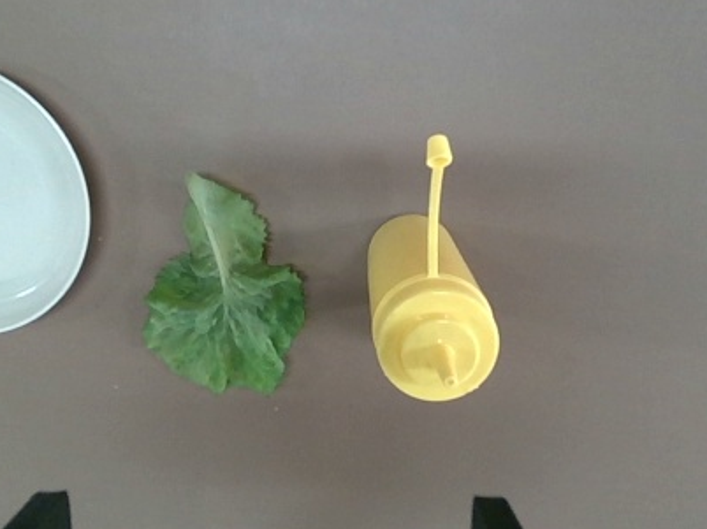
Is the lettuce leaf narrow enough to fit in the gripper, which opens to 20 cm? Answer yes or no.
yes
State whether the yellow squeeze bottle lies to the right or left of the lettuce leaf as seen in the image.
right
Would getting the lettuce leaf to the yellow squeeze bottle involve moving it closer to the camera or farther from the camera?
closer
